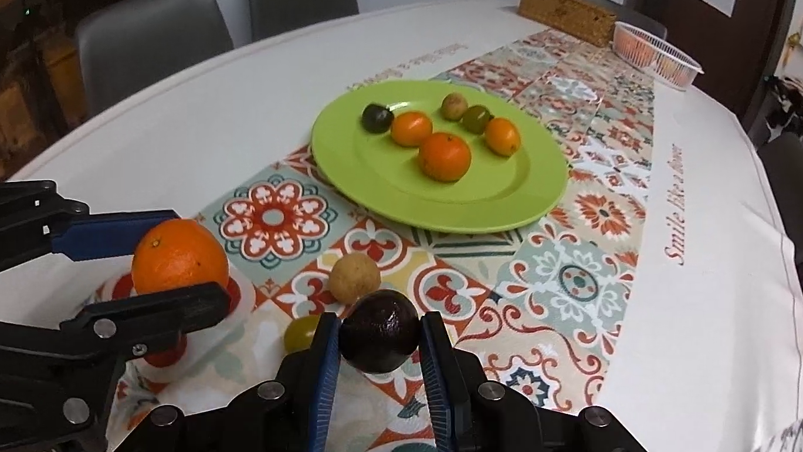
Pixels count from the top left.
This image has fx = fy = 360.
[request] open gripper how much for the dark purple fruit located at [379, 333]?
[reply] 28 millimeters
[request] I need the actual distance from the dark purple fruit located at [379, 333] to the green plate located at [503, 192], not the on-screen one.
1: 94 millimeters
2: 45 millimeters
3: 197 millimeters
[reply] 3
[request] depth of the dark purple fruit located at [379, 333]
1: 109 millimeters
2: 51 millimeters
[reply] 1
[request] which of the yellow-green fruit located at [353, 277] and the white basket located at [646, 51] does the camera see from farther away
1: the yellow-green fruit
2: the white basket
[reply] 2
